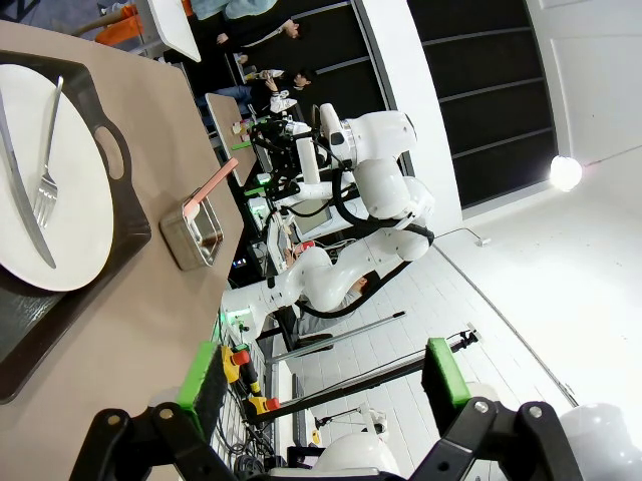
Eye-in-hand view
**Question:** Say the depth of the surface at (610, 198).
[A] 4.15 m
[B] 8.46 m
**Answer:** A

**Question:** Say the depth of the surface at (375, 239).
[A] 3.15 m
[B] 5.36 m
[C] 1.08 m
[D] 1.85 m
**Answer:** C

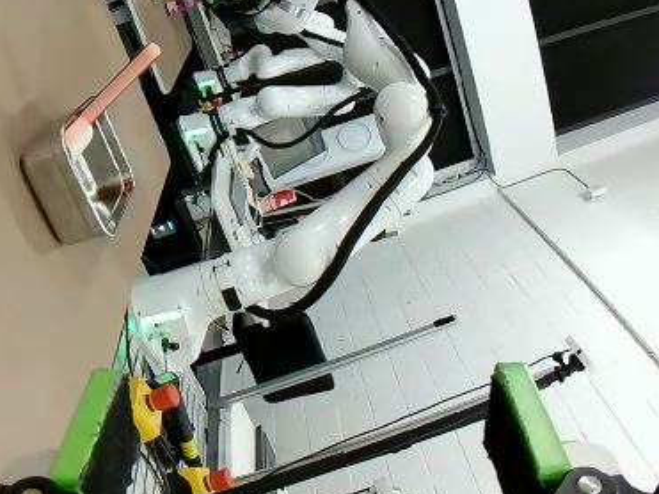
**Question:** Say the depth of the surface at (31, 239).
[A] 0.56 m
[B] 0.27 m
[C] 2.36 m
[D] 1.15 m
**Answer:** A

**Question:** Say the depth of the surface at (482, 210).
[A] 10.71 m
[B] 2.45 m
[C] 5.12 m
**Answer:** C

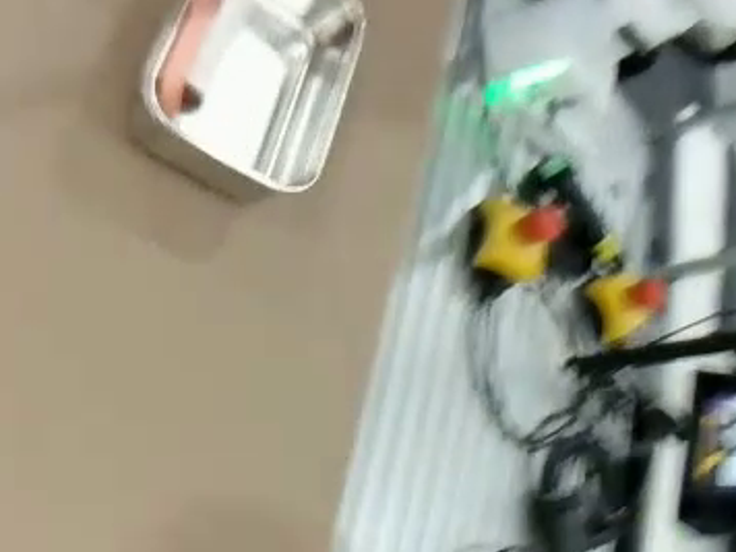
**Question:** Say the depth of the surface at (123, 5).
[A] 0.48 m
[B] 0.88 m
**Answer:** A

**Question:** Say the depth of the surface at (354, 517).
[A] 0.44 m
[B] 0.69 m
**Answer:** B

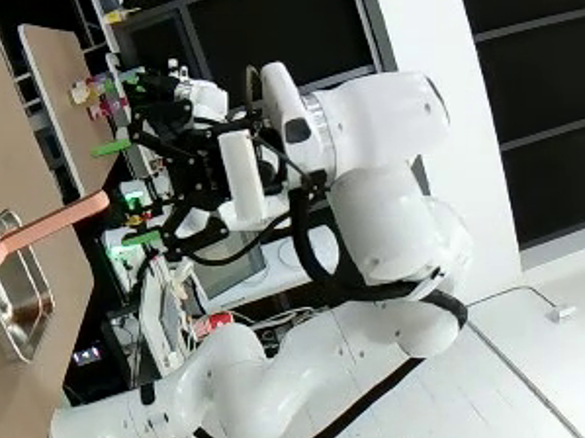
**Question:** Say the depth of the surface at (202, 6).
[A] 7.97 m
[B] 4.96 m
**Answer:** B

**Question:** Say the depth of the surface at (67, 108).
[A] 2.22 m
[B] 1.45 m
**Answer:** A

